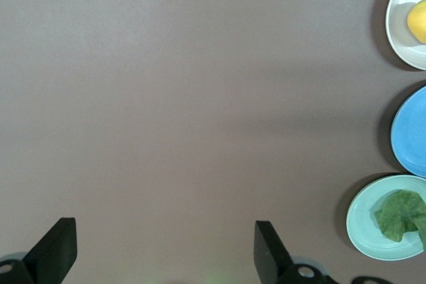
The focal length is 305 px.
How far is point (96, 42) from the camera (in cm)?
57.4
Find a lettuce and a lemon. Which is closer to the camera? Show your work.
Lettuce: pixel (405, 216), depth ≈ 62.3 cm
Lemon: pixel (420, 21), depth ≈ 49.3 cm
Comparison: 49.3 < 62.3
Closer: lemon
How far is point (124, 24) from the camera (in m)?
0.56
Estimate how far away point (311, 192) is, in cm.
63.2
